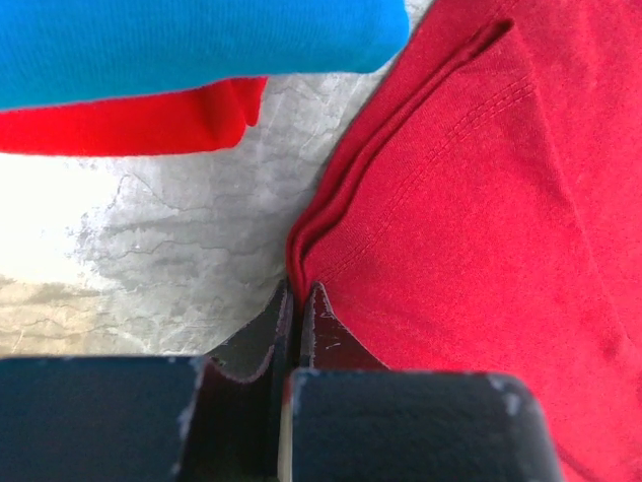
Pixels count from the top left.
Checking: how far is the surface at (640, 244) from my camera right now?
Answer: 21.2 centimetres
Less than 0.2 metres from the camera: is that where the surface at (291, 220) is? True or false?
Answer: true
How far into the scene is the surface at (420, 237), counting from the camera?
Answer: 15.8 centimetres
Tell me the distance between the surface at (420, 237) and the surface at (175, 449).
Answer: 13.8 centimetres
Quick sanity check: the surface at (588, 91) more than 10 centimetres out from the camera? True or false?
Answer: true
